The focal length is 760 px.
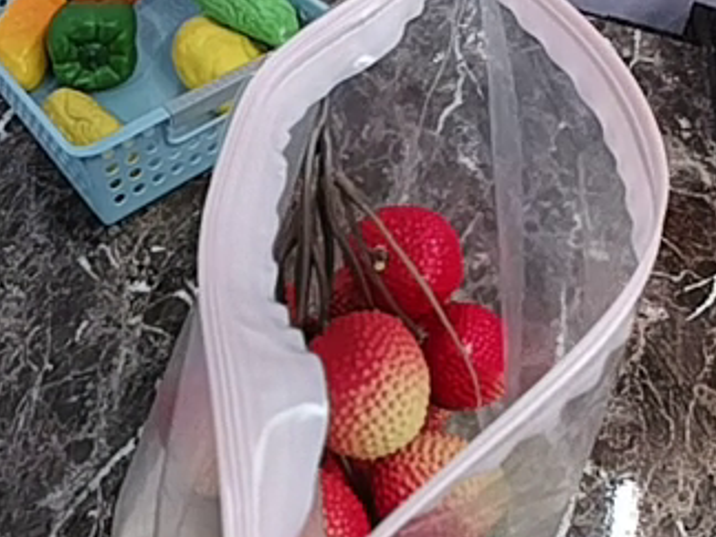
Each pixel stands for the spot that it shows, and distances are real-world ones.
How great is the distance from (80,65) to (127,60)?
3.6cm

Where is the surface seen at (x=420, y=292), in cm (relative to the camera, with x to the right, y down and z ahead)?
(1.9, 0.7, 22.9)

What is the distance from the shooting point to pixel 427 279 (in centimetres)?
22.9

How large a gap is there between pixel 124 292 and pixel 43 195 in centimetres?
11.4

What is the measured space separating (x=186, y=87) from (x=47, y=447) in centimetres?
29.9

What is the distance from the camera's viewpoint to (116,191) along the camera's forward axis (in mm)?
466

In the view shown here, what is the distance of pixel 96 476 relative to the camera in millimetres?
389

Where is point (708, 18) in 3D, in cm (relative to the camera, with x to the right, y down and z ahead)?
(35.1, -24.6, 67.4)

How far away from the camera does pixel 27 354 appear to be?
16.98 inches

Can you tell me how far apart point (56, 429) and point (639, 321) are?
0.364 m

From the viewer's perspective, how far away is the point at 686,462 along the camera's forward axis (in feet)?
1.343

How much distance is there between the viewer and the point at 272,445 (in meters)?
0.096

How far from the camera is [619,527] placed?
386mm

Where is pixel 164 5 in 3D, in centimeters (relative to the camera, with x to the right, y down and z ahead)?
(-16.5, -23.6, 63.2)

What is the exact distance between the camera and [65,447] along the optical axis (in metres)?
0.397

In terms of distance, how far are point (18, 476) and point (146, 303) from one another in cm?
13.3

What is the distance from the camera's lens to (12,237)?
0.483 metres
